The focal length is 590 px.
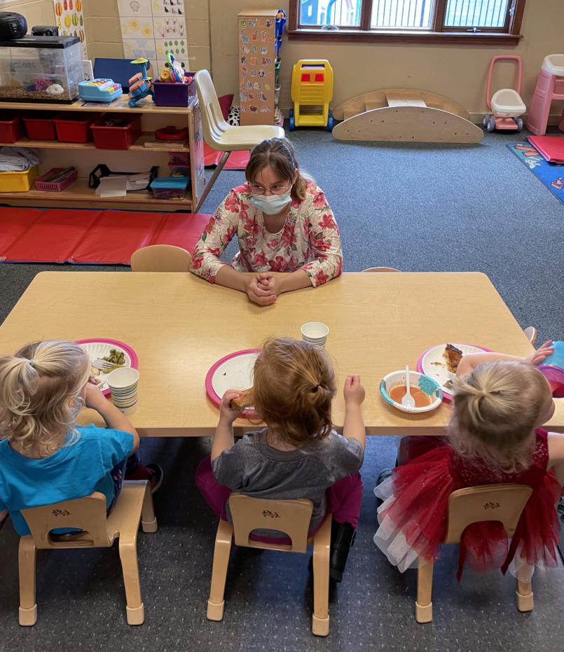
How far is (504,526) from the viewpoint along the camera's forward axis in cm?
143

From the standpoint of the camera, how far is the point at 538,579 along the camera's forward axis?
1670 mm

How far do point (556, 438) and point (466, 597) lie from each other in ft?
1.82

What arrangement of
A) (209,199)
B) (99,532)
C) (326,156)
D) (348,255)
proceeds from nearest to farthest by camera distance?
(99,532) → (348,255) → (209,199) → (326,156)

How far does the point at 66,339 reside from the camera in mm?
1622

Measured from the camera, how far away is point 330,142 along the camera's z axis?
17.4 ft

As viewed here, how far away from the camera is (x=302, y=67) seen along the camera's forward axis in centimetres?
535

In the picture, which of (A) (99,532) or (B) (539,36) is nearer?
(A) (99,532)

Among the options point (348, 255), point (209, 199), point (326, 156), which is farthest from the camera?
point (326, 156)

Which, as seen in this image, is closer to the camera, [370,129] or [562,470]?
[562,470]

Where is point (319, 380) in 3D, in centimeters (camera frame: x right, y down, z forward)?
(7, 11, 119)

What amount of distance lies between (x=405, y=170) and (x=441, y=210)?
802mm

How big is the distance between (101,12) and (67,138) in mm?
2191

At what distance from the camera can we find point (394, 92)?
18.6ft

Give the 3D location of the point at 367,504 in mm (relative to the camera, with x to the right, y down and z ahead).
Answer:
(274, 571, 1899)

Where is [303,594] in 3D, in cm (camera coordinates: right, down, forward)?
(6, 74, 163)

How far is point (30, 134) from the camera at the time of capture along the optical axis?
377 centimetres

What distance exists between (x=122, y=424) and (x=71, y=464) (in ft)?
0.44

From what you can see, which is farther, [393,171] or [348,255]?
[393,171]

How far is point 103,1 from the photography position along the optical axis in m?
5.18

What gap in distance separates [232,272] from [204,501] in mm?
738

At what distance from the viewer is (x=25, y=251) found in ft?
11.0

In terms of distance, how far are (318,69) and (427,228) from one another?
2329 mm
